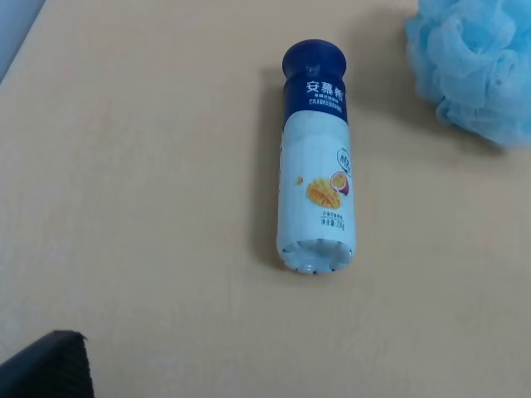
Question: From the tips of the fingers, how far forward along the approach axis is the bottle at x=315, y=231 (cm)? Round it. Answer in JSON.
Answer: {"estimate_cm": 23}

